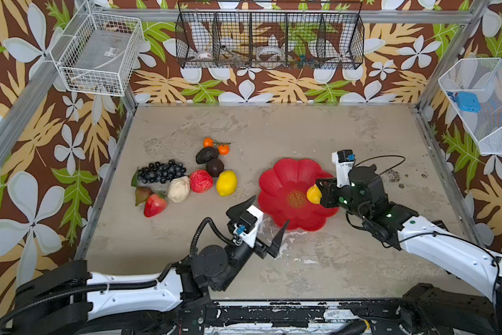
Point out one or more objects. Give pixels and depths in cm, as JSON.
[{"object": "red strawberry", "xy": [155, 204], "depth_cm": 91.3}, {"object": "aluminium rear crossbar", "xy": [118, 14], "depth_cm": 92.8}, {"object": "black handled screwdriver", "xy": [352, 329], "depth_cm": 72.6}, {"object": "black base rail", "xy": [381, 317], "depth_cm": 76.3}, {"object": "black grape bunch", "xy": [156, 172], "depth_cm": 97.4}, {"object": "white wire basket", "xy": [99, 53], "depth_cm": 86.9}]
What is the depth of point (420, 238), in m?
0.55
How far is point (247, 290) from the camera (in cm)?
80.7
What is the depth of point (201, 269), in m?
0.55
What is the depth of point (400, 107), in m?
1.25
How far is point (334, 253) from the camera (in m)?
0.86
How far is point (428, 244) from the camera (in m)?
0.54
